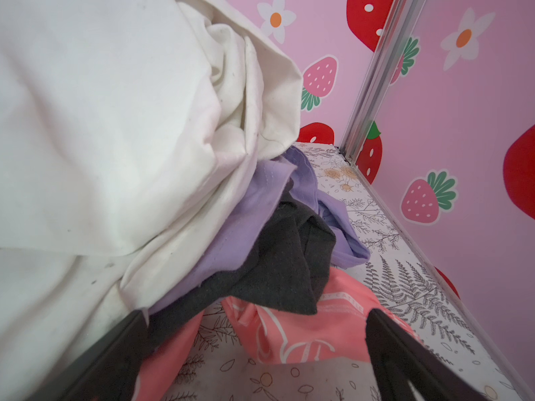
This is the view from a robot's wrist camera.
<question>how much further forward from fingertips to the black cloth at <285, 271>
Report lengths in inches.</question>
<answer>1.7 in.</answer>
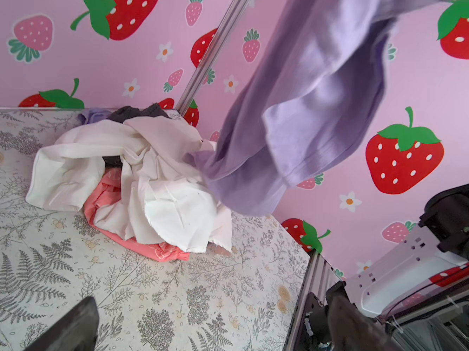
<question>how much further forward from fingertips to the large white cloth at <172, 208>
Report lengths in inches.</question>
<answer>9.8 in.</answer>
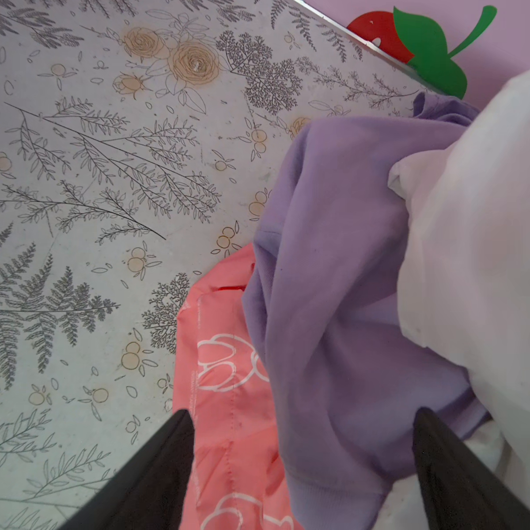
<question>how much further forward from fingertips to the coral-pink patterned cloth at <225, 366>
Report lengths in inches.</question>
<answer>2.9 in.</answer>
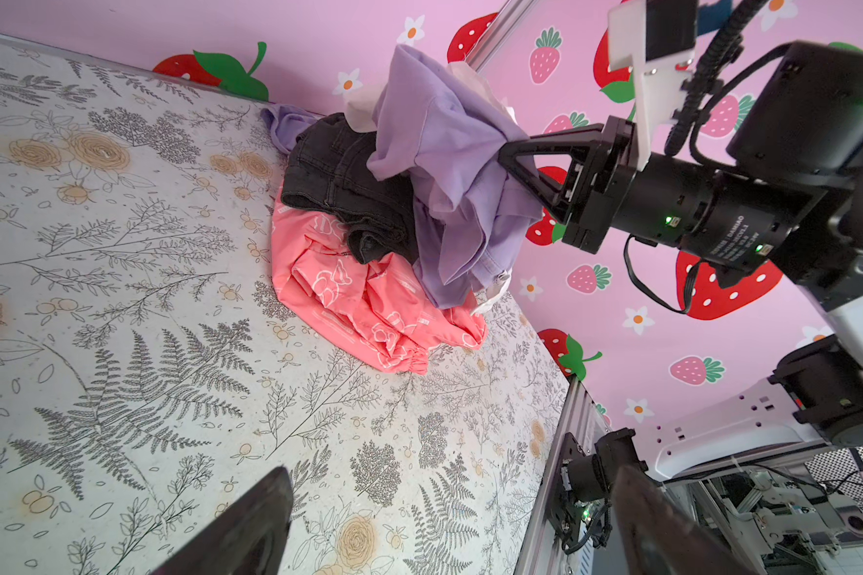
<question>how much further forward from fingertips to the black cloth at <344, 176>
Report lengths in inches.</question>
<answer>13.7 in.</answer>
